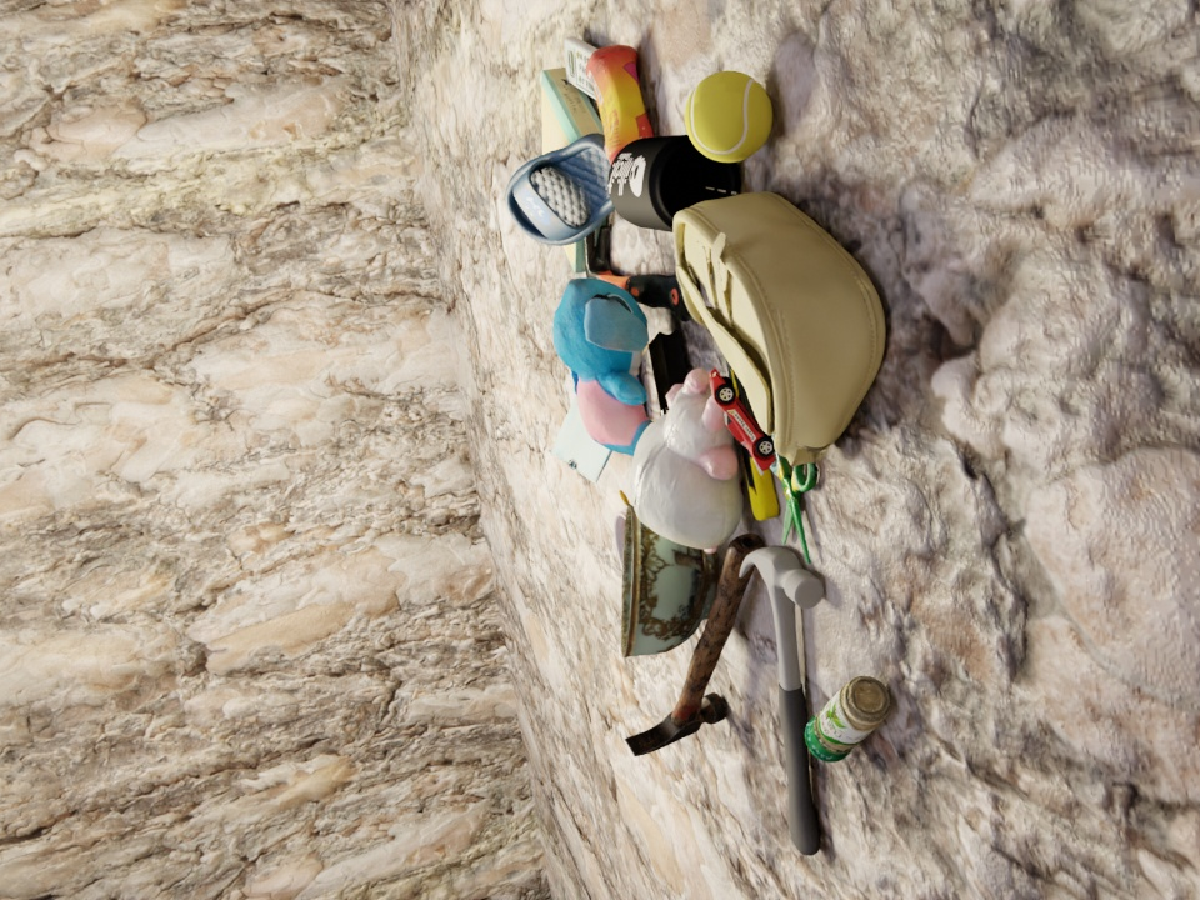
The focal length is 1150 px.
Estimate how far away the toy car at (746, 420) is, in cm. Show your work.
Opposite edges: (711, 370), (770, 467)
Actual size parallel to the image plane ≈ 9.2 cm
Size in the image = sqrt((770 - 711)^2 + (467 - 370)^2) = 114 px
Distance from the camera = focal length * actual size / size in the image = 1150 * 9.2 / 114 = 92.8 cm
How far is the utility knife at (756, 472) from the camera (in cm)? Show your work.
Opposite edges: (732, 369), (759, 520)
Actual size parallel to the image plane ≈ 13.6 cm
Size in the image = sqrt((759 - 732)^2 + (520 - 369)^2) = 153 px
Distance from the camera = focal length * actual size / size in the image = 1150 * 13.6 / 153 = 102.2 cm
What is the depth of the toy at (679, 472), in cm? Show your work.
Opposite edges: (693, 369), (693, 548)
Actual size parallel to the image plane ≈ 16.6 cm
Size in the image = 548 - 369 = 179 px
Distance from the camera = focal length * actual size / size in the image = 1150 * 16.6 / 179 = 106.6 cm
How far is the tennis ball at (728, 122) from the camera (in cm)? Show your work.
Opposite edges: (728, 70), (728, 163)
Actual size parallel to the image plane ≈ 6.9 cm
Size in the image = 163 - 70 = 93 px
Distance from the camera = focal length * actual size / size in the image = 1150 * 6.9 / 93 = 85.3 cm
